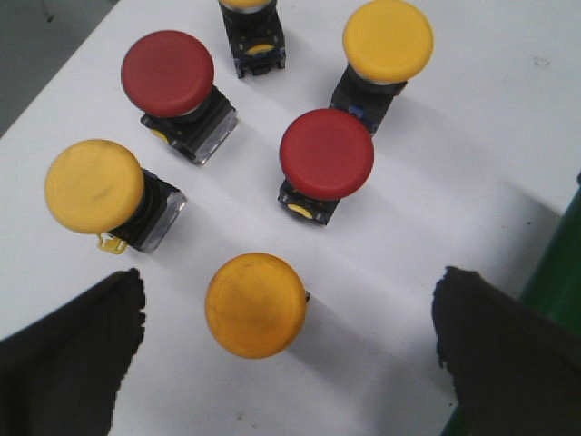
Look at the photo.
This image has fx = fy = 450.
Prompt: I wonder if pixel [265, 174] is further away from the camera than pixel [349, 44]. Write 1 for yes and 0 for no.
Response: 1

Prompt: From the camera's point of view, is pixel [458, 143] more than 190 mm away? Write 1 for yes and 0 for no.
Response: 1

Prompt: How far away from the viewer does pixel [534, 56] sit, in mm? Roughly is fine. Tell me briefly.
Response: Approximately 269 mm.

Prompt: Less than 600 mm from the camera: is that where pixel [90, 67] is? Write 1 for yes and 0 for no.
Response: 1

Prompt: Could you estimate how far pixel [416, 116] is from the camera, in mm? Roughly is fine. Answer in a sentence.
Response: I'd say 261 mm.

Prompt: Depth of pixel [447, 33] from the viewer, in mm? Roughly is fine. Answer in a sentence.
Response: The depth is 271 mm.

